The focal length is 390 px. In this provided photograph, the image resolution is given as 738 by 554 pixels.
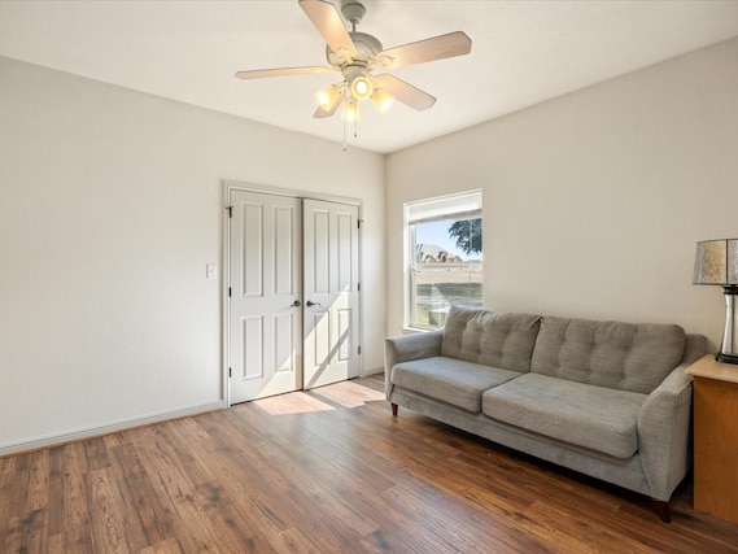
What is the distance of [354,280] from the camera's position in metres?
4.54

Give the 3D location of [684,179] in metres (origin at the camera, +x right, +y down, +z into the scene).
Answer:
(2.09, -0.64, 2.60)

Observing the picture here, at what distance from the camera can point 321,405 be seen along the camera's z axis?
366 cm

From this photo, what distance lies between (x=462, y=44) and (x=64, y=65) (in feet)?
9.06

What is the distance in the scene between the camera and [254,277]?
12.4 ft

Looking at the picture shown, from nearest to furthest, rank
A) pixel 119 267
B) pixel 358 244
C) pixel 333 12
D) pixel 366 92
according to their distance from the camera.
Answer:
pixel 333 12, pixel 366 92, pixel 119 267, pixel 358 244

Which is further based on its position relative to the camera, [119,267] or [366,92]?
[119,267]

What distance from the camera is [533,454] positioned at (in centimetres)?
241

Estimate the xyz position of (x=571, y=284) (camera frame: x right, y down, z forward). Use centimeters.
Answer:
(164, 6, 317)

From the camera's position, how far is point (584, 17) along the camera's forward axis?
220 cm

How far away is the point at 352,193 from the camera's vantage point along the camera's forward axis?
4.53 m

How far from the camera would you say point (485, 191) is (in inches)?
149

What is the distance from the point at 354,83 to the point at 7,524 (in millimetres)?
2813

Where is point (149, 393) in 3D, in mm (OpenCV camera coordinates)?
(-1779, 949, 3220)

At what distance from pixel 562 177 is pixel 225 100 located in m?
2.86

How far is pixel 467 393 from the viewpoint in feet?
8.80

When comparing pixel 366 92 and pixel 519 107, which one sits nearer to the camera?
pixel 366 92

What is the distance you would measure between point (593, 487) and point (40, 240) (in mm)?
3907

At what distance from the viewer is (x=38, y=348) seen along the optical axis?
2784 mm

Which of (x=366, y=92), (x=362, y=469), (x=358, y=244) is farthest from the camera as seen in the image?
(x=358, y=244)

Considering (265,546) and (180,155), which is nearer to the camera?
(265,546)

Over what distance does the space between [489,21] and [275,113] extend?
2.03m

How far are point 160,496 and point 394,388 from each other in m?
1.79
